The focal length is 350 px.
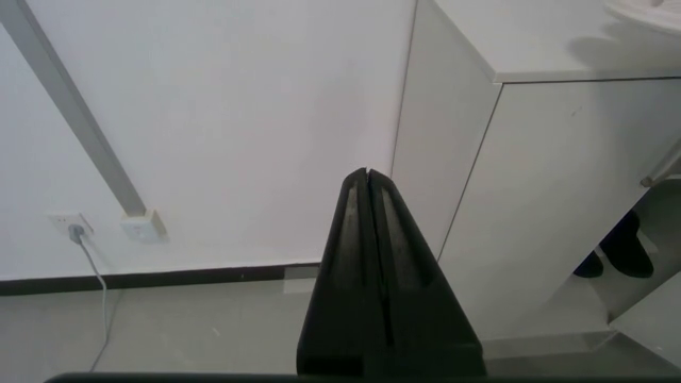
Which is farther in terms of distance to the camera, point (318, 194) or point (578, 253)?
point (318, 194)

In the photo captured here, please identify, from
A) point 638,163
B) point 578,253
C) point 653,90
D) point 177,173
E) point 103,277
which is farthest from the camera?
point 103,277

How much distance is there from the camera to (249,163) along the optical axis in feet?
2.17

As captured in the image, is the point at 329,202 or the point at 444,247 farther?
the point at 329,202

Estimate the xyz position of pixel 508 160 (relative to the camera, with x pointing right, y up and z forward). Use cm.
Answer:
(16.4, 3.5, 33.8)

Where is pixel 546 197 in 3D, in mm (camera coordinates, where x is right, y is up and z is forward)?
(232, -1, 390)

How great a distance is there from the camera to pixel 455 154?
377 millimetres

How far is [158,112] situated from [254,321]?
0.55 meters

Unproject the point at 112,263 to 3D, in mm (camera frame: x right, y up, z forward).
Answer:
(-555, -163, 851)

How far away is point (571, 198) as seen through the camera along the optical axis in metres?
0.40

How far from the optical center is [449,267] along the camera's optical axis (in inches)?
18.67

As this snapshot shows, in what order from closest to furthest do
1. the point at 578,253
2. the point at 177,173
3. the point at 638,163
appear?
the point at 638,163, the point at 578,253, the point at 177,173

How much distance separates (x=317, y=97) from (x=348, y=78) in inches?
2.33

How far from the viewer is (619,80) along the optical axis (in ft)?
0.94

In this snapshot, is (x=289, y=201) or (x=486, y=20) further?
(x=289, y=201)

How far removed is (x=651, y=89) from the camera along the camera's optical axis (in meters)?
0.30

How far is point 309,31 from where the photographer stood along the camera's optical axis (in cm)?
50.6

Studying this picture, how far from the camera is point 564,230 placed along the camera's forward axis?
44.9 cm

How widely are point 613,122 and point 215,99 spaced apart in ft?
1.72

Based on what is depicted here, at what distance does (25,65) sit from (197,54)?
248 millimetres

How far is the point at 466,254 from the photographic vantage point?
0.46m

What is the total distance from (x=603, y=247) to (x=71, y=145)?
976 mm

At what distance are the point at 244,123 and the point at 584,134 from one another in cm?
48.6
